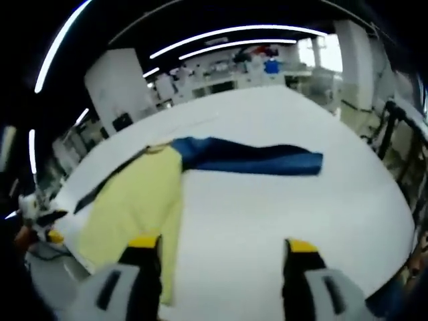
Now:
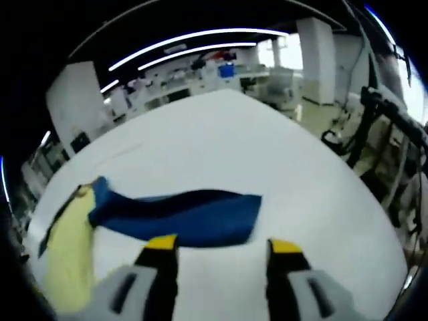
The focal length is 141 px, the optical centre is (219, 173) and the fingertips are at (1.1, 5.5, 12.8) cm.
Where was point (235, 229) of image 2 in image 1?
[308, 167]
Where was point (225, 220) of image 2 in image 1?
[302, 161]
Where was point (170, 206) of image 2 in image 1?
[259, 154]
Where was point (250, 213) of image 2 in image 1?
[317, 160]
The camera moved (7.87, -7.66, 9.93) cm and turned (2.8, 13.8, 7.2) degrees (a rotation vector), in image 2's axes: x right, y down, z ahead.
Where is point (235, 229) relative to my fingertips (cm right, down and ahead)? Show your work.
Same point in image 1: (308, 167)
Lens distortion: too large to triangulate
Estimated depth ≈ 14.2 cm
Right of the camera ≈ 1.7 cm
Down from the camera ≈ 6.0 cm
Offset = (right, down, depth) - fingertips = (1.7, 6.0, 14.2) - (1.1, 5.5, 12.8) = (0.6, 0.5, 1.4) cm
Between the fingers? maybe
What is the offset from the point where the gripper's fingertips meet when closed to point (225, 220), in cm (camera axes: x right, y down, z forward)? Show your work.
Same point in image 1: (302, 161)
Lens distortion: too large to triangulate
Estimated depth ≈ 15.1 cm
Right of the camera ≈ 0.7 cm
Down from the camera ≈ 5.2 cm
Offset = (right, down, depth) - fingertips = (0.7, 5.2, 15.1) - (1.1, 5.5, 12.8) = (-0.4, -0.3, 2.3) cm
Between the fingers? no
